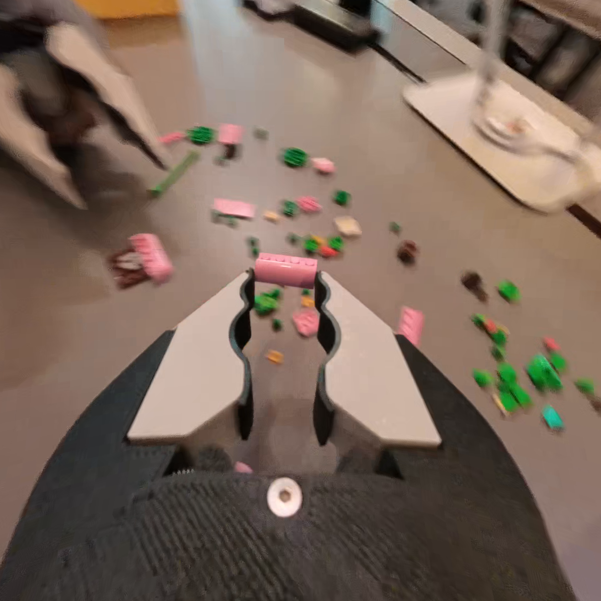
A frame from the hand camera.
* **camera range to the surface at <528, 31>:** 229.4cm
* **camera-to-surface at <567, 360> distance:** 23.1cm
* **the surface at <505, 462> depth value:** 6.1cm
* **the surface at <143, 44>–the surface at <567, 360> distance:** 59.0cm
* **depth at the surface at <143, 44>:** 37.4cm
